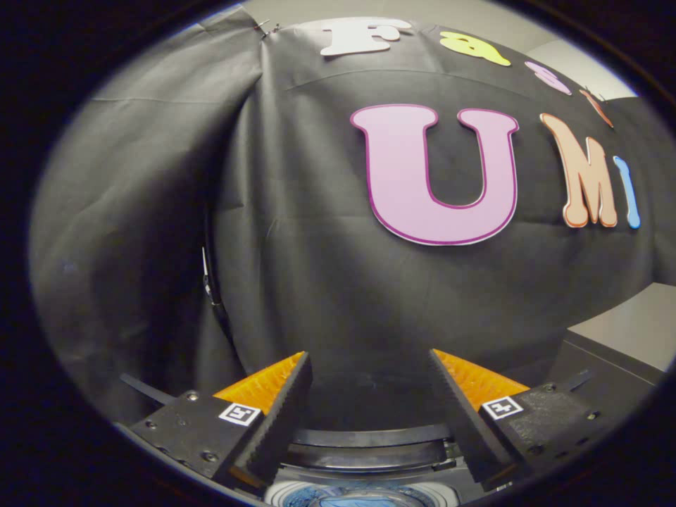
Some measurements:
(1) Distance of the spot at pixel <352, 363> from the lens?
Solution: 15.1 in.
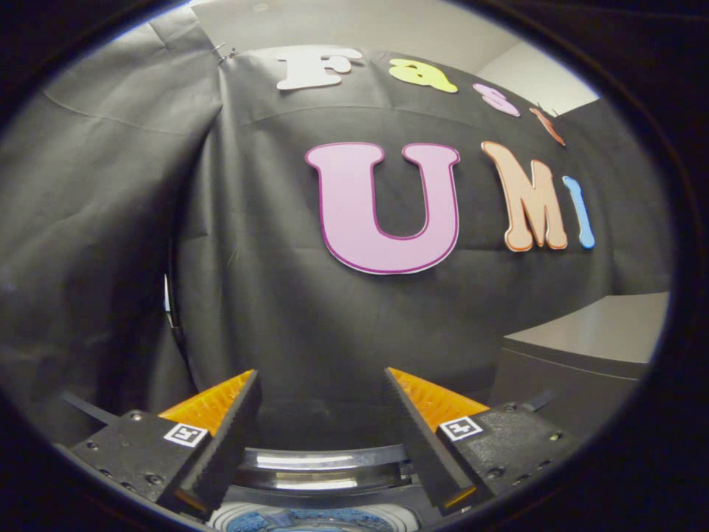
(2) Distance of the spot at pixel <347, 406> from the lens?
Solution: 16.1 in.
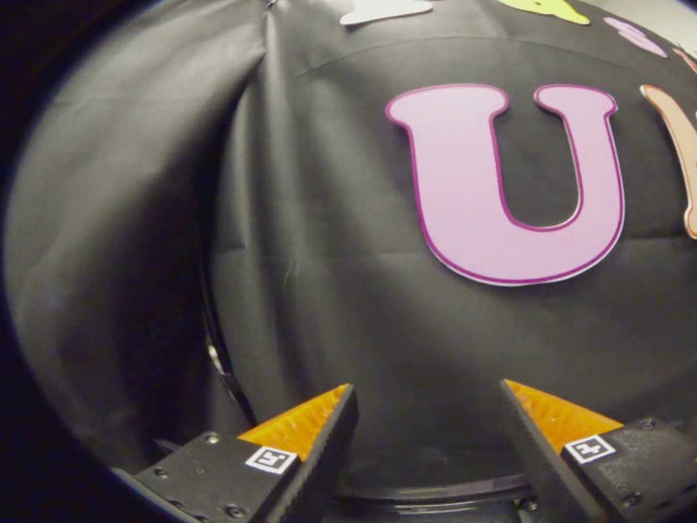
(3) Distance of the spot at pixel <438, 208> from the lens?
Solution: 11.6 in.
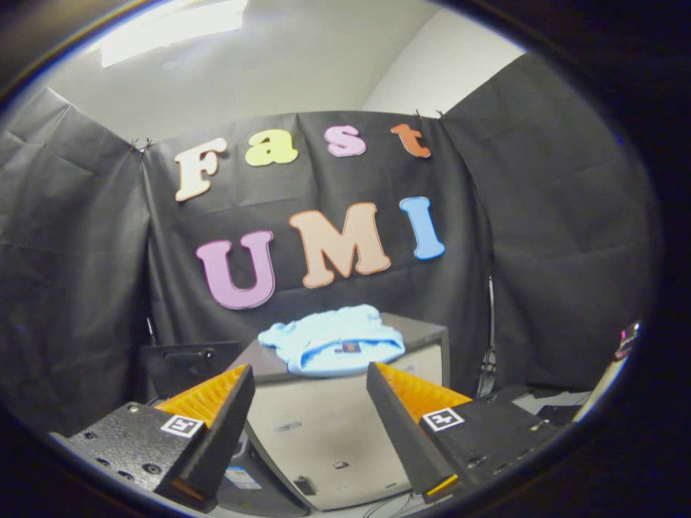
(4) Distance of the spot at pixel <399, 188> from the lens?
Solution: 38.8 in.
